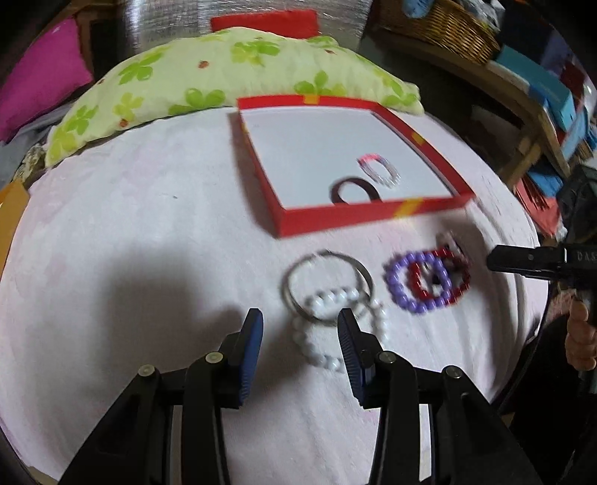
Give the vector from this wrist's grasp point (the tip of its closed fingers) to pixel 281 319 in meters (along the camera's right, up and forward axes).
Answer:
(-0.011, -0.008, 0.021)

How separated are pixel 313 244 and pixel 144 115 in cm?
37.7

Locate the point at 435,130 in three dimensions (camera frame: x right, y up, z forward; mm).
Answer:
(344, 316, 436)

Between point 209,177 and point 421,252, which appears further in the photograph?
point 209,177

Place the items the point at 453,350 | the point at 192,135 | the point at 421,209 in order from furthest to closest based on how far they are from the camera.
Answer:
the point at 192,135 → the point at 421,209 → the point at 453,350

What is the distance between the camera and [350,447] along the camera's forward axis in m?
0.110

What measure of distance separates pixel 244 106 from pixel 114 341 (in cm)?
35.0

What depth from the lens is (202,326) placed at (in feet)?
0.461

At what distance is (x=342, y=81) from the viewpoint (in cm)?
35.9

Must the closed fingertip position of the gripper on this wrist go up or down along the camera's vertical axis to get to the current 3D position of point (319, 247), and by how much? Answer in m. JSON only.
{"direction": "up", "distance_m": 0.041}

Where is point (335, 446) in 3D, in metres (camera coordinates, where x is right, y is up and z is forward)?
(0.024, -0.125, 0.111)

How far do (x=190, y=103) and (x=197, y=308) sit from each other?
35.4cm

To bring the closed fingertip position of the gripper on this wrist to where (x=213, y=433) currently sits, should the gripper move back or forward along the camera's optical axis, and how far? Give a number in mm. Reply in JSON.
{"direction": "back", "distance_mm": 87}

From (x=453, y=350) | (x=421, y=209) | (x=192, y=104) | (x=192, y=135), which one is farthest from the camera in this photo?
(x=192, y=104)

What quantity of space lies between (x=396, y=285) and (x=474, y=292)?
0.105 m

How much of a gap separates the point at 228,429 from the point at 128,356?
3.35 inches

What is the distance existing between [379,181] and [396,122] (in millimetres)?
195

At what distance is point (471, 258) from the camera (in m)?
0.205

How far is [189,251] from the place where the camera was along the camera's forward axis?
16.9 centimetres

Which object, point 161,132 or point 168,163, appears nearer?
point 168,163

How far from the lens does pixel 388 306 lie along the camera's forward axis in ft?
0.541

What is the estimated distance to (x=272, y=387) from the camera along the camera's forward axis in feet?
0.420

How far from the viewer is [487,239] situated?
22.8cm

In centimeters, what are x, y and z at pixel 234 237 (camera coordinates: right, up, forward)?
(-5.2, 1.6, 18.3)

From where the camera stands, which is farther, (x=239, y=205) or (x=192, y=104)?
(x=192, y=104)

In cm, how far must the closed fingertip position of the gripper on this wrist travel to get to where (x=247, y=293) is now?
4.6

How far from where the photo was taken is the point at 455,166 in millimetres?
335
